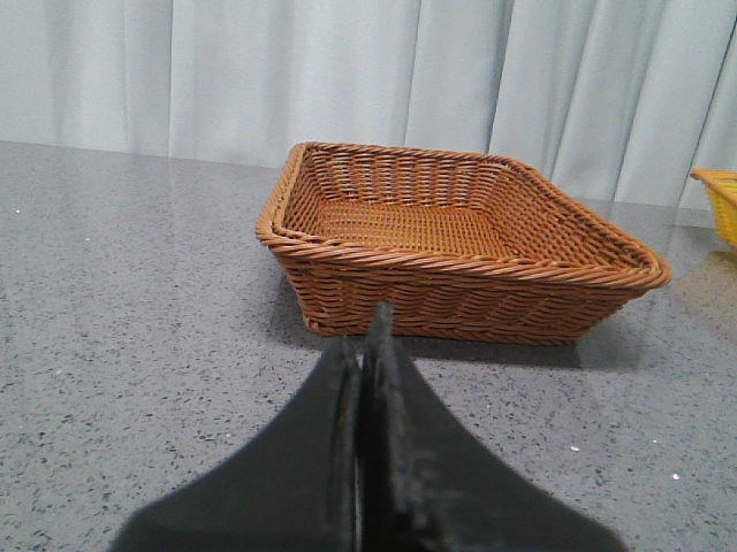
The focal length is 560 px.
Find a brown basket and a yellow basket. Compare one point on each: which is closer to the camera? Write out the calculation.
Brown basket: pixel (477, 270), depth ~ 29.8 cm
Yellow basket: pixel (720, 194), depth ~ 57.3 cm
Depths: 29.8 < 57.3
Closer to the camera: brown basket
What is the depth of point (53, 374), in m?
0.282
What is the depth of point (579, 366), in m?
0.341
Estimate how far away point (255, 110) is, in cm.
75.6
